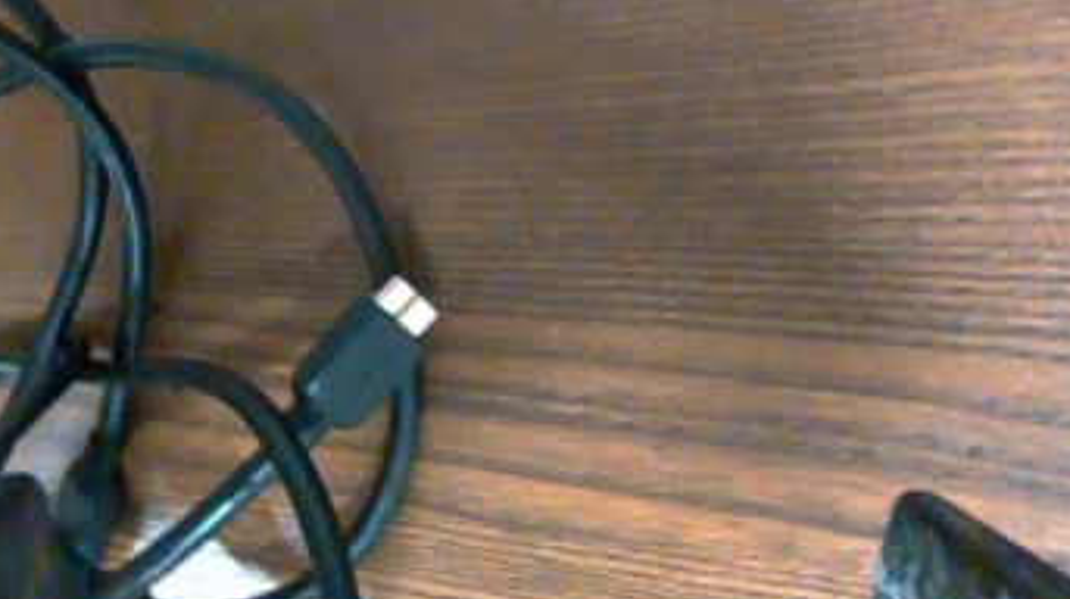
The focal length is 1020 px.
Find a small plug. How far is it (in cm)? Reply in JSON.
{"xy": [363, 357], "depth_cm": 17.7}
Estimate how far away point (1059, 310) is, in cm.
13.6
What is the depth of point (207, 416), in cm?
21.2
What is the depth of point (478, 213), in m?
0.18
